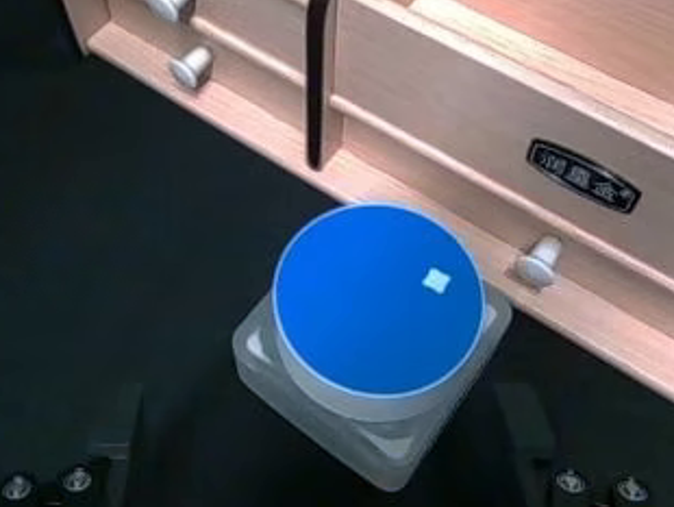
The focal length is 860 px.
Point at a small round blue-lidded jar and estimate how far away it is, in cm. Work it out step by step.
Position in the image: (377, 286)
Edge pixels: (378, 205), (378, 421)
Span in pixels = 421 - 205 = 216 px
Real span: about 5.5 cm
Distance from the camera = focal length * real span / span in pixels = 860 * 5.5 / 216 = 21.9 cm
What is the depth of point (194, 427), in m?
0.253
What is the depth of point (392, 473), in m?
0.220
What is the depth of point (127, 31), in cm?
33.5
